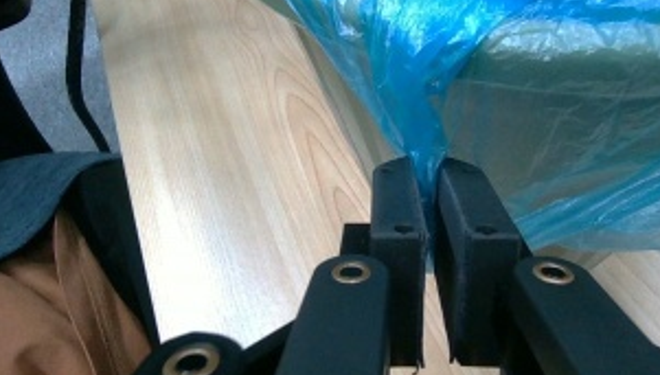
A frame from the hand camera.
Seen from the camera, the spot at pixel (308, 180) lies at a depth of 12 inches.
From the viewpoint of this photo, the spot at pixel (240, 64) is 15 inches away.
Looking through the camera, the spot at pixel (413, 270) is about 3 inches away.
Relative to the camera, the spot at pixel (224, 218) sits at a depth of 12 inches.
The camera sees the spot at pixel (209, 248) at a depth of 12 inches.
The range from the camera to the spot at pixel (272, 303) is 11 inches.
